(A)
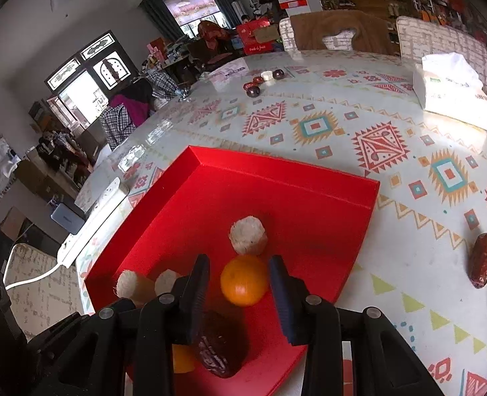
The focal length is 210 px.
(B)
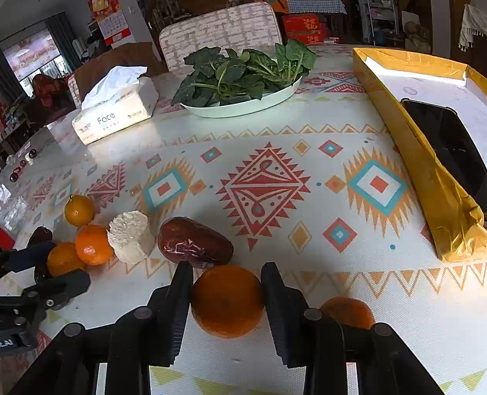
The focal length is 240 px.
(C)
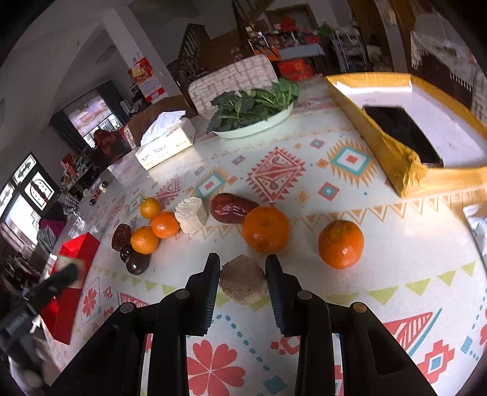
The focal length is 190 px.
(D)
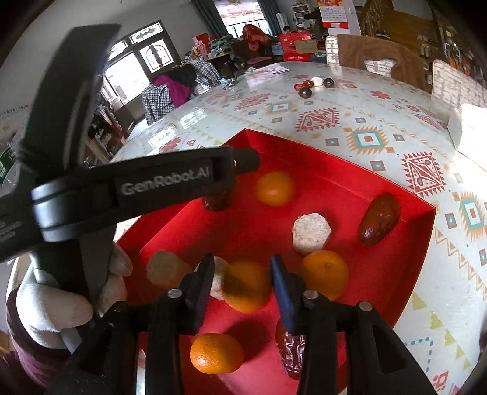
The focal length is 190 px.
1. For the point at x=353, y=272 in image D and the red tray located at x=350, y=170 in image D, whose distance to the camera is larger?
The red tray located at x=350, y=170 in image D
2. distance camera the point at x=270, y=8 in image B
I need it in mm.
604 mm
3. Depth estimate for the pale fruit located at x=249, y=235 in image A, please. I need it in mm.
163 mm
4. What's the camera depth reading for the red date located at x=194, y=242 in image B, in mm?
135 mm
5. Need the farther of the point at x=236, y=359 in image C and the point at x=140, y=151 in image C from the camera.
The point at x=140, y=151 in image C
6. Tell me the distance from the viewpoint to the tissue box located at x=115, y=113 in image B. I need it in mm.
322 mm
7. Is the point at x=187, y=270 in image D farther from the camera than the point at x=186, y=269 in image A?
No
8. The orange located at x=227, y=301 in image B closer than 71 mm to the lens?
No
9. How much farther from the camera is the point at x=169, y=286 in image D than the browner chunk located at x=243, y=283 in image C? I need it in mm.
24 mm
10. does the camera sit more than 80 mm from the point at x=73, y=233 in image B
Yes
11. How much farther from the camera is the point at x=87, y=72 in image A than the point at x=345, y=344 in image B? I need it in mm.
2878 mm
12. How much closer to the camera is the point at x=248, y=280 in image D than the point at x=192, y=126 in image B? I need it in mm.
183 mm
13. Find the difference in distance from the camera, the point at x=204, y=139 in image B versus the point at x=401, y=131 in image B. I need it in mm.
97 mm
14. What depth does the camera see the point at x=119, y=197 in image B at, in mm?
225 mm
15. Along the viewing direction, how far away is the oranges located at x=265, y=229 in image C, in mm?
133 mm
